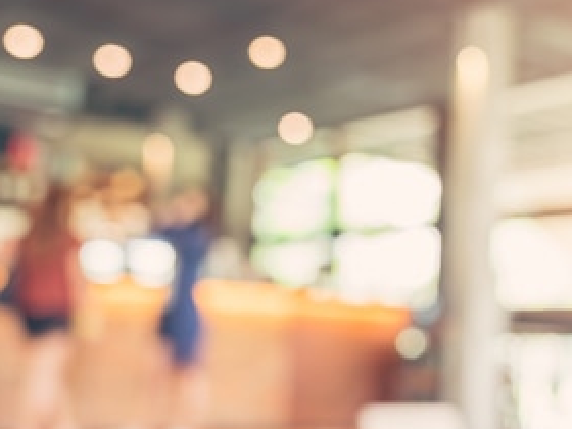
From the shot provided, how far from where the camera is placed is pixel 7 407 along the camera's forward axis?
6.74m

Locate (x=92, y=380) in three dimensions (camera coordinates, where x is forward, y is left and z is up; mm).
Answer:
(7107, 1262, -1094)

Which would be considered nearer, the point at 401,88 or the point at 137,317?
the point at 137,317

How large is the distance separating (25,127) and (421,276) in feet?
13.8

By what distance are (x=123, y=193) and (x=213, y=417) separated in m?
3.56

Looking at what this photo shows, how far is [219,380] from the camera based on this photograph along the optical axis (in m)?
7.72

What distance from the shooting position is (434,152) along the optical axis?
32.4ft

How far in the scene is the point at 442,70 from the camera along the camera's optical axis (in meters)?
8.88

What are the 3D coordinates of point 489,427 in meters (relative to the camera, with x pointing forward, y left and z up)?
(7.08, -1.37, -1.44)

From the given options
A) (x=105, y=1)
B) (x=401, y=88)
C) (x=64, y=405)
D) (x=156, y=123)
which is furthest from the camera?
(x=156, y=123)

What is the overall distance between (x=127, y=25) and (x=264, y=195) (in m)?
4.08

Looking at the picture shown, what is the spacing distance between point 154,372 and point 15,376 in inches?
34.7

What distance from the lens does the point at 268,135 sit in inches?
466

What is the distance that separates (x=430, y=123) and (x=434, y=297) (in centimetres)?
168

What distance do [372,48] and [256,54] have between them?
3.34 ft

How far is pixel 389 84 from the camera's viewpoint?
31.0 feet

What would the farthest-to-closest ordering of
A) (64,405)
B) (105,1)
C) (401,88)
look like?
(401,88), (105,1), (64,405)

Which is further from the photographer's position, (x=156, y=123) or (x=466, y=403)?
(x=156, y=123)

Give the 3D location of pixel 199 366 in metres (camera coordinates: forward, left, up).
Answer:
(6.05, 0.49, -0.86)

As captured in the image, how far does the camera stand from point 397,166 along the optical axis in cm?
1080

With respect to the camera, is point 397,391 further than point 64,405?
Yes

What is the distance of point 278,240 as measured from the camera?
1205 cm

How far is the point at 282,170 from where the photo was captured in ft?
39.8
